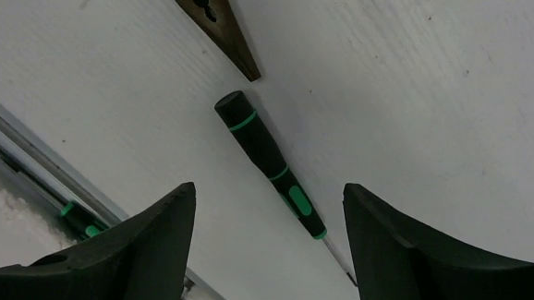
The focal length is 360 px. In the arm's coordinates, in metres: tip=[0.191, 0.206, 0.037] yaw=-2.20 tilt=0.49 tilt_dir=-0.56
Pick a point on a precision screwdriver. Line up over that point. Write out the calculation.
Precision screwdriver: at (240, 116)
Going straight down, the gripper lands at: (271, 154)
Offset right in the image ~ -0.014 m
Offset up in the image ~ 0.022 m
Image right, in the arm's axes = (cos(yaw), sin(yaw)) = (cos(-2.20), sin(-2.20)) = (-0.589, -0.808)
Image up, in the arm's axes = (-sin(yaw), cos(yaw)) = (0.808, -0.589)
Move = offset right * image right + offset up * image up = -0.014 * (-0.589, -0.808) + 0.022 * (0.808, -0.589) = (0.026, -0.002) m
Target = tip + move = (0.191, 0.206) + (0.026, -0.002) = (0.217, 0.204) m
Distance to move = sqrt(0.026**2 + (-0.002)**2) = 0.026 m
Lined up before moving (within 0.02 m)? 0.026 >= 0.02, so no
